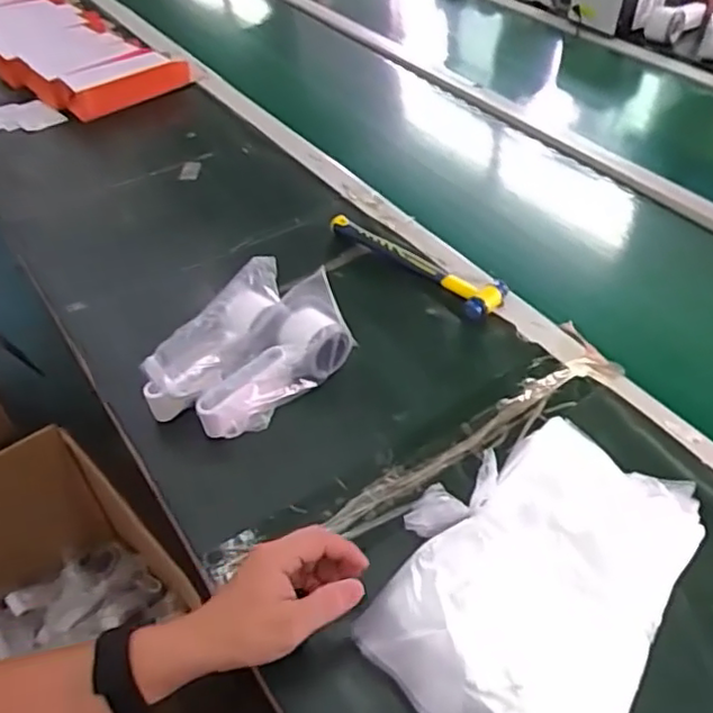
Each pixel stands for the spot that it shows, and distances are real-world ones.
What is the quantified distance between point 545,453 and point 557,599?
4.63 inches

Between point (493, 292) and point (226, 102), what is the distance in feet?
2.188

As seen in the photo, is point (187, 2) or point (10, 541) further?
point (187, 2)

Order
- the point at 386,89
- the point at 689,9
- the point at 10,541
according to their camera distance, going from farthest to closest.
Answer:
the point at 386,89 → the point at 689,9 → the point at 10,541

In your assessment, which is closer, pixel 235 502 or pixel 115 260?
pixel 235 502

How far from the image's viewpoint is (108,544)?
1.185 metres

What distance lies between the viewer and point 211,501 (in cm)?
60.7

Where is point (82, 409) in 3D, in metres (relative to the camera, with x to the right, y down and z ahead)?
(-0.533, 0.104, 1.312)

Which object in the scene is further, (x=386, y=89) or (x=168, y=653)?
(x=386, y=89)

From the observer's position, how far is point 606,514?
1.661ft

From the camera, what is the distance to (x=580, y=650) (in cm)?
45.0

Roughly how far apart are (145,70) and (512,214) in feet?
3.619

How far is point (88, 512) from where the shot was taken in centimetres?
114.1

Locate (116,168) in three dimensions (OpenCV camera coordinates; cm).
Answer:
(-35.4, -27.7, 99.3)

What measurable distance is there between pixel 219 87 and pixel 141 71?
13.6cm

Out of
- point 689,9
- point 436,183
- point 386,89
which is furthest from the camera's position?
point 436,183

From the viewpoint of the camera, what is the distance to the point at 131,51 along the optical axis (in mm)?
1163

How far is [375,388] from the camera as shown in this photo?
0.690m

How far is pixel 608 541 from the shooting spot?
496 millimetres

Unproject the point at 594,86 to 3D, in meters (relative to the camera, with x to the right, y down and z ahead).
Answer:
(0.500, -0.569, 1.419)

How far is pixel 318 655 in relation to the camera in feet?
1.735

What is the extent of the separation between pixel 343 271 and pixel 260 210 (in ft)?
0.587

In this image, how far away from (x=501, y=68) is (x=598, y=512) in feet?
4.251
